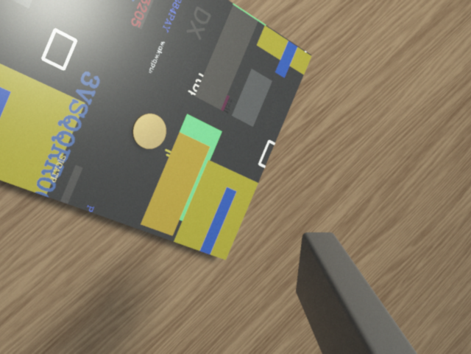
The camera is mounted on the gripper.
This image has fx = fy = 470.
offset fingertips→the book, gripper frame, all three axes
A. 0.03 meters right; 0.03 meters down; 0.10 meters forward
B. 0.03 meters right; 0.03 meters up; 0.10 meters forward
C. 0.03 meters left; 0.03 meters up; 0.10 meters forward
D. 0.03 meters left; 0.03 meters down; 0.10 meters forward
C. 0.03 meters left; 0.03 meters up; 0.10 meters forward
offset fingertips→point x=59, y=116, gripper frame, all three axes
A. 0.04 meters right; 0.02 meters up; 0.09 meters forward
B. 0.04 meters right; 0.02 meters down; 0.09 meters forward
C. 0.04 meters left; 0.02 meters down; 0.09 meters forward
D. 0.04 meters left; 0.02 meters up; 0.09 meters forward
D. 0.04 meters left; 0.02 meters up; 0.09 meters forward
offset fingertips→point x=268, y=19, gripper frame, all three axes
A. 0.07 meters left; 0.07 meters down; 0.16 meters forward
B. 0.07 meters left; 0.07 meters up; 0.16 meters forward
C. 0.07 meters right; 0.07 meters down; 0.16 meters forward
D. 0.07 meters right; 0.07 meters up; 0.16 meters forward
D. 0.07 meters right; 0.07 meters up; 0.16 meters forward
You're trying to reach point x=209, y=220. Move left or right?
A. right
B. left
A. right
How far away from the fingertips is the coin?
A. 0.19 meters
B. 0.11 meters
B. 0.11 meters
i need the depth for point x=209, y=220
A. 0.06 meters
B. 0.27 meters
C. 0.13 meters
B. 0.27 meters
